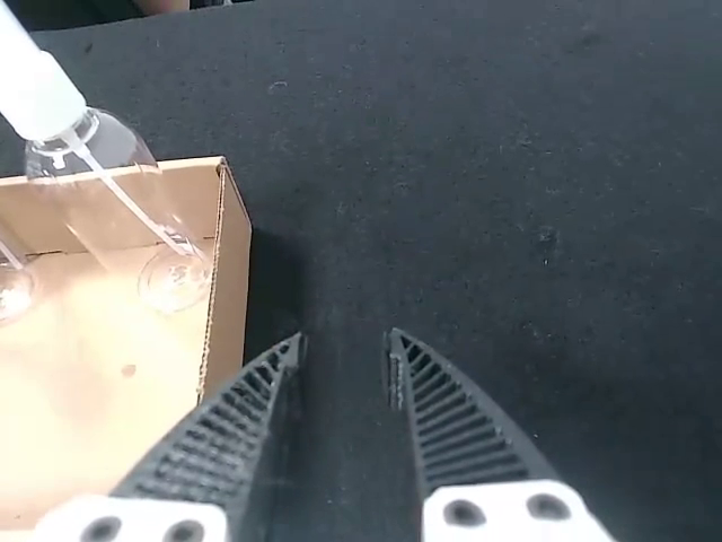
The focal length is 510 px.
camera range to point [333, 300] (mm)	262
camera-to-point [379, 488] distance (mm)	219
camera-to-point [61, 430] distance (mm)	244
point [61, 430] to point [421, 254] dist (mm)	195
